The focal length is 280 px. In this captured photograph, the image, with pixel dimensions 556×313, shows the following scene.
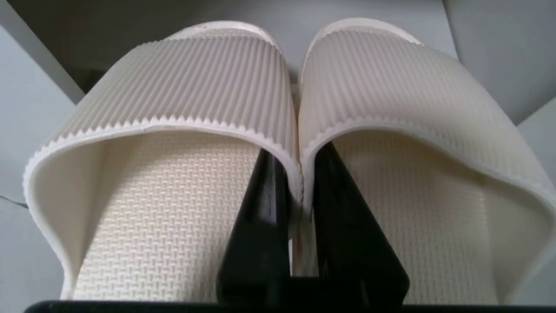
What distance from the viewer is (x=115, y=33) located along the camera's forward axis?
0.252 metres

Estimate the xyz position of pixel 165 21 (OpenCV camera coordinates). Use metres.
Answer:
(-0.100, -0.123, 0.257)

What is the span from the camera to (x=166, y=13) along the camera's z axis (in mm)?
261

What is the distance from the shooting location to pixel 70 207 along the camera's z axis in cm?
10.8

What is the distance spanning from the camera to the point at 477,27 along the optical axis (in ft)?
0.658

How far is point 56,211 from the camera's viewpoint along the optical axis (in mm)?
103

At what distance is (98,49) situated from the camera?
0.244 metres

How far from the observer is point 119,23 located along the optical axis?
0.258 m

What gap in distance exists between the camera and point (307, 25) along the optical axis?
0.235 meters

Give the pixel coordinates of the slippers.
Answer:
(173, 129)

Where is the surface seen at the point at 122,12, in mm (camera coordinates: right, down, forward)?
(-143, -134, 262)
